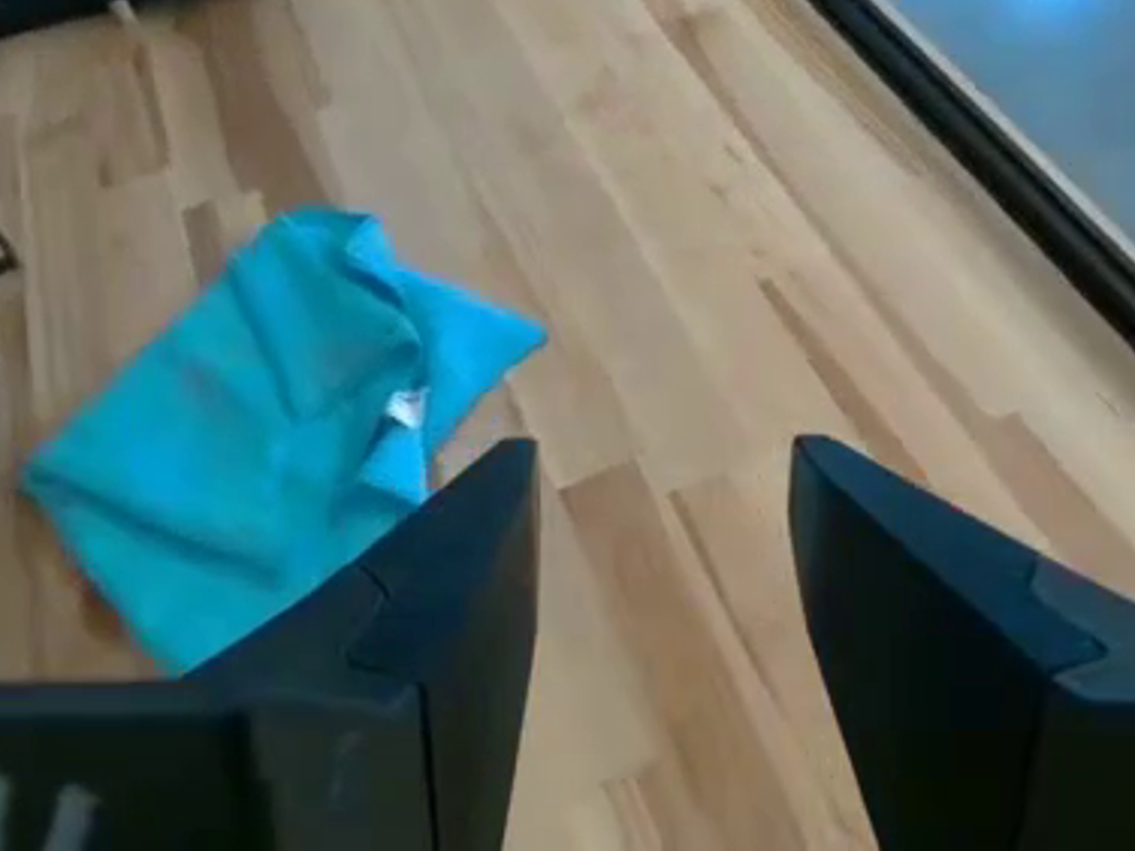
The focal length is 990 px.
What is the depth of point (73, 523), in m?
0.43
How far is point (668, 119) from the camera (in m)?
0.58
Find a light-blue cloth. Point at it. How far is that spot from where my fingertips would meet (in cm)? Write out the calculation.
Where the fingertips would meet: at (677, 482), depth ≈ 10.9 cm
Light-blue cloth: at (239, 463), depth ≈ 44.1 cm
Forward = object depth - fingertip depth = 44.1 - 10.9 = 33.2 cm
Right of the fingertips ≈ -16.4 cm
Down from the fingertips ≈ 4.8 cm
Total distance = √(forward² + right² + down²) = √(33.2² + (-16.4)² + 4.8²) = 37.3 cm
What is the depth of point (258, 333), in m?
0.48
